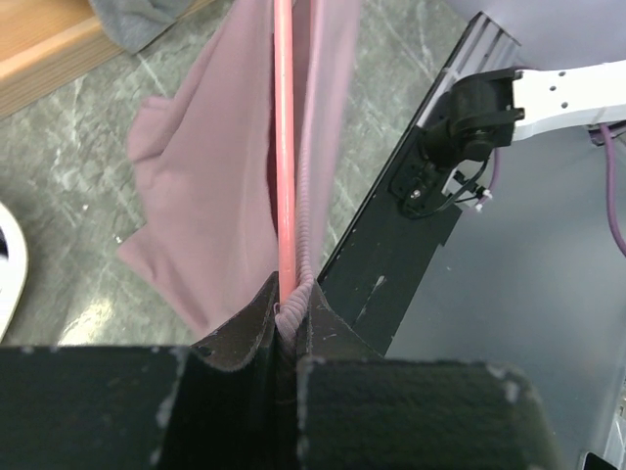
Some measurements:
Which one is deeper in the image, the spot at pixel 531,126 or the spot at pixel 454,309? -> spot at pixel 454,309
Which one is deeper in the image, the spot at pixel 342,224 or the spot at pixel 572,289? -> spot at pixel 572,289
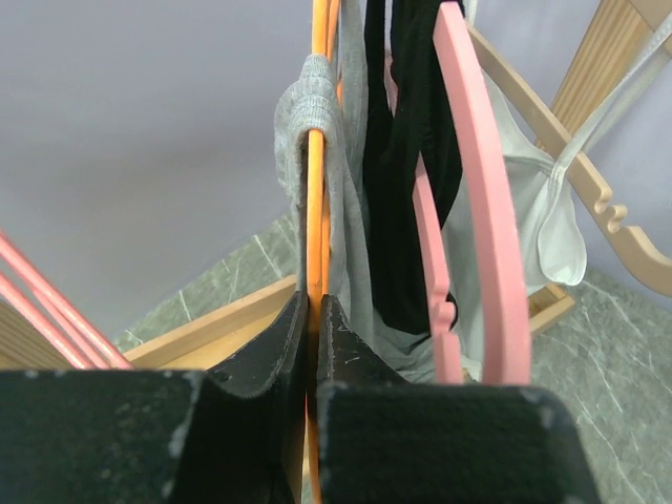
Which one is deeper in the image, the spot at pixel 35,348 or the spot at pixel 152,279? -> spot at pixel 152,279
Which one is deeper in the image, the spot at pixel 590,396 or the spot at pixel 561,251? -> spot at pixel 590,396
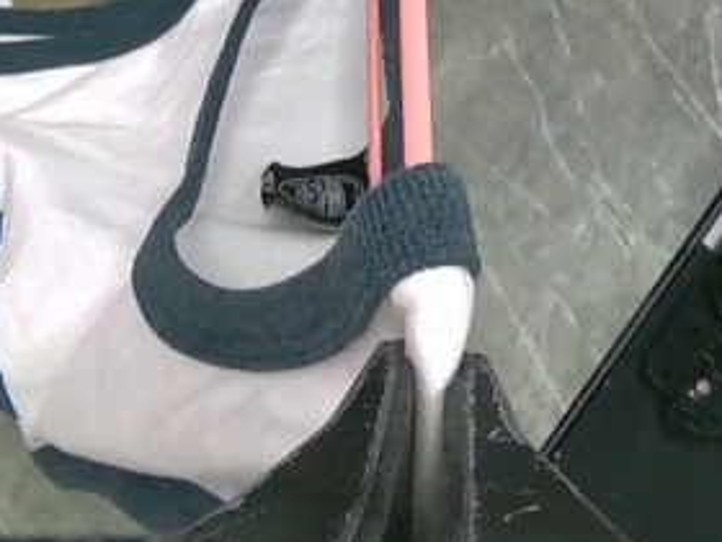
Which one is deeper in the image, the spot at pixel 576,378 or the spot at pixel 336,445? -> spot at pixel 576,378
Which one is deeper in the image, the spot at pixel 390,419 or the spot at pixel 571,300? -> spot at pixel 571,300
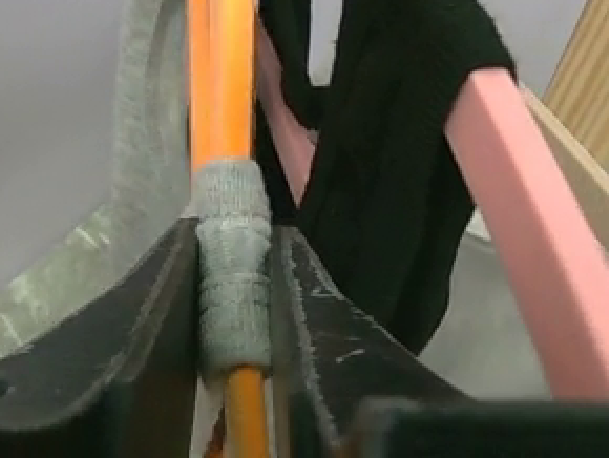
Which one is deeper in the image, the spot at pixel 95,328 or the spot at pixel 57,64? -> spot at pixel 57,64
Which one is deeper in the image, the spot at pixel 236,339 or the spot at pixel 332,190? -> spot at pixel 332,190
